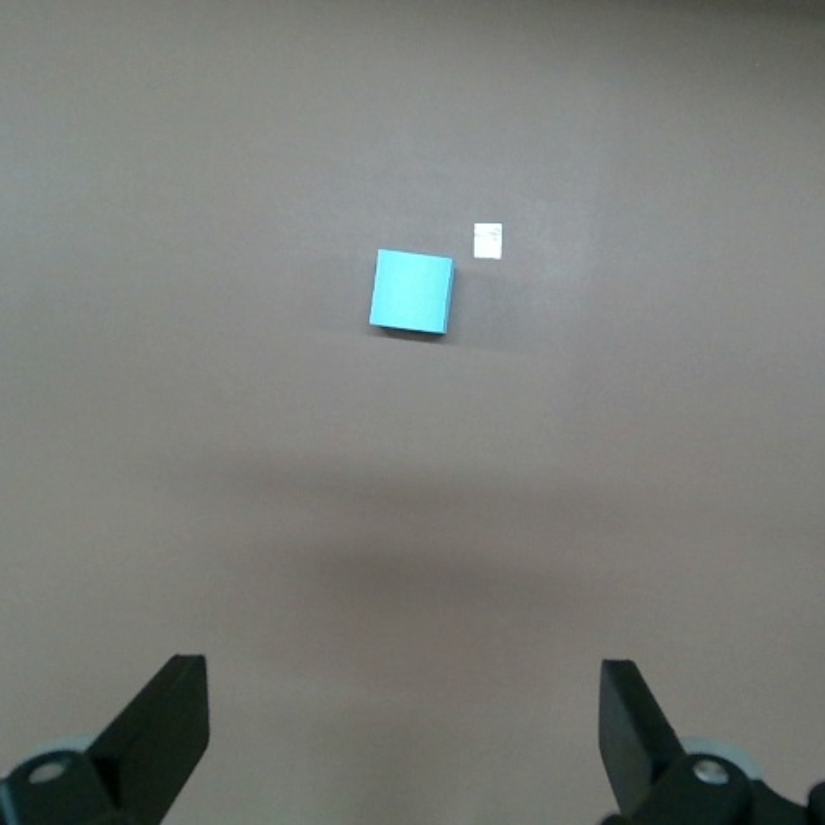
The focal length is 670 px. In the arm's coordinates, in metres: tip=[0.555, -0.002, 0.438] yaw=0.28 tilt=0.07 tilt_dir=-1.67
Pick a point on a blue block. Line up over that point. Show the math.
Blue block: pixel (411, 299)
Spot straight below the gripper: (449, 414)
Offset right in the picture ≈ -0.030 m
Offset up in the picture ≈ 0.102 m
Picture right, in the arm's axes = (cos(yaw), sin(yaw)) = (cos(0.28), sin(0.28)) = (0.961, 0.276)
Picture up, in the arm's axes = (-sin(yaw), cos(yaw)) = (-0.276, 0.961)
Move = offset right × picture right + offset up × picture up = -0.030 × (0.961, 0.276) + 0.102 × (-0.276, 0.961) = (-0.057, 0.090) m
Goal = tip + move = (0.555, -0.002) + (-0.057, 0.090) = (0.498, 0.088) m
Distance to move = √((-0.057)² + 0.090²) = 0.107 m
Lined up already (within 0.02 m)? 0.107 ≥ 0.02, so no
